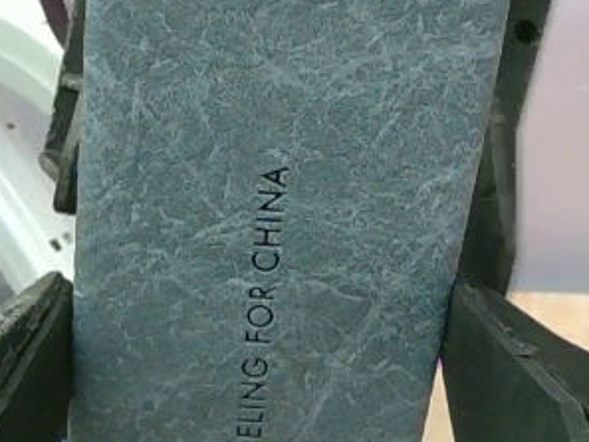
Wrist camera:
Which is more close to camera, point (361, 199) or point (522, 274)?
Point (361, 199) sits closer.
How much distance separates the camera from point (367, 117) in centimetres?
Roughly 11.9 cm from the viewpoint.
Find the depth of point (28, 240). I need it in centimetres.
The depth is 47.9 cm.
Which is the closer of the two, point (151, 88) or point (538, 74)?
Point (151, 88), it seems.
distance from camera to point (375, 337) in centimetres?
Somewhere near 13.4 cm.
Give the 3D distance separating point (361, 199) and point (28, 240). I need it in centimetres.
roughly 39.5 cm
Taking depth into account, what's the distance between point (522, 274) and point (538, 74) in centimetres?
Around 23.2 cm.
